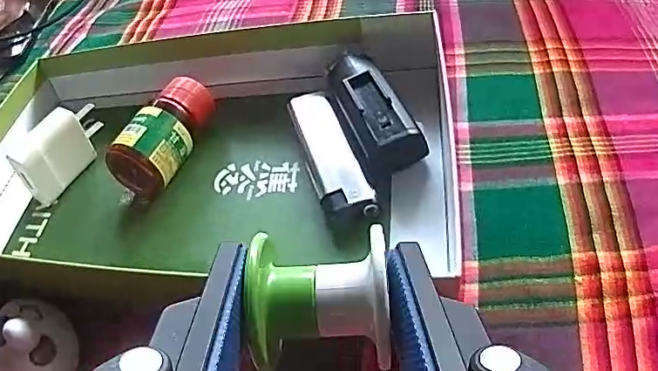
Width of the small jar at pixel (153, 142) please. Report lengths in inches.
1.2 in
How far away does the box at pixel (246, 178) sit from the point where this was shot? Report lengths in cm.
24.1 cm
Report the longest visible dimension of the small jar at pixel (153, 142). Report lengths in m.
0.061 m
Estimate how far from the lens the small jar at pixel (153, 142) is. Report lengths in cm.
22.9 cm
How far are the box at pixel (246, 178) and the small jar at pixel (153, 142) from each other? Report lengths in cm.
4.5 cm
